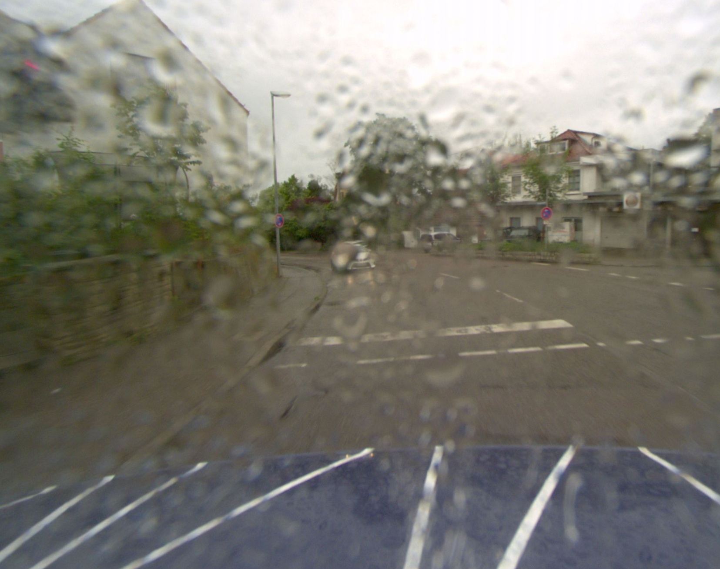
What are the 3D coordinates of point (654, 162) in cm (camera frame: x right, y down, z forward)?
(1916, -780, 2186)

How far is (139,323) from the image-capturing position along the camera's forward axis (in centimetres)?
684

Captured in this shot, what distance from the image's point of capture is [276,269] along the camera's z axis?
19346 millimetres

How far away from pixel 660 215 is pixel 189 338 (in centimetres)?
2578

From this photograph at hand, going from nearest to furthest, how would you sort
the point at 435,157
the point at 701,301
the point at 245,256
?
the point at 701,301 → the point at 245,256 → the point at 435,157

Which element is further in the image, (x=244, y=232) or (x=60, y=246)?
(x=244, y=232)

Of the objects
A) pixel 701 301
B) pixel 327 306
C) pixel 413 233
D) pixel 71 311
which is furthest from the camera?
pixel 413 233

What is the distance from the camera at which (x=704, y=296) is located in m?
8.48

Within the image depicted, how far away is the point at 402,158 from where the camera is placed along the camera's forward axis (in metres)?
46.2

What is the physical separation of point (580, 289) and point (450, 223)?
93.7 ft

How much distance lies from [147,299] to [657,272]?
1679cm

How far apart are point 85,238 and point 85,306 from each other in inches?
129

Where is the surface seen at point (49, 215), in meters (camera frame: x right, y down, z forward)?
(-5.19, -1.24, 8.04)

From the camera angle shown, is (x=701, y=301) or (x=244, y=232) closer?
(x=701, y=301)

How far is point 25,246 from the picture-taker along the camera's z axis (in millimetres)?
7862

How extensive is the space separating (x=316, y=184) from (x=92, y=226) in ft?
225

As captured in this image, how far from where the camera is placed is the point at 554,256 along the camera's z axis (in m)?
16.9

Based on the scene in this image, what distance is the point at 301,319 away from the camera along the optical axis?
9180mm

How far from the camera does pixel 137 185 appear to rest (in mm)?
20721

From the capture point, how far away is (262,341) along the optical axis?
719cm

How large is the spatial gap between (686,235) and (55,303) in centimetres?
2758

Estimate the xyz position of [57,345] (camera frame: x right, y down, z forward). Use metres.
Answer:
(-3.44, 0.68, 5.62)

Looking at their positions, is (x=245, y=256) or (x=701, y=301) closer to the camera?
(x=701, y=301)
